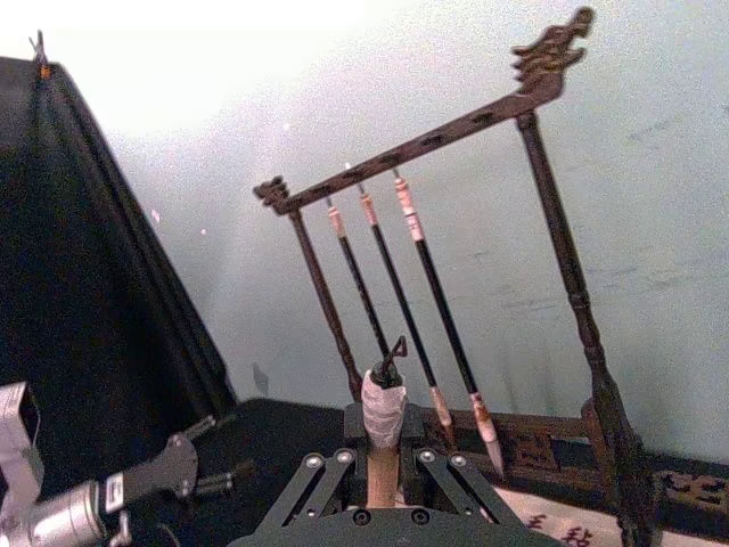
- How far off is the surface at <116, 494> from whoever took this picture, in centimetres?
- 44.8 centimetres
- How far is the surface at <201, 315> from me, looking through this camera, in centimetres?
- 104.2 centimetres
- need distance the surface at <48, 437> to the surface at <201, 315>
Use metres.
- 0.369 metres
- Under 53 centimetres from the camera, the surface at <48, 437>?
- no
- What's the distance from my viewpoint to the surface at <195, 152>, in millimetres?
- 783 millimetres
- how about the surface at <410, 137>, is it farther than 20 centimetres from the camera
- yes
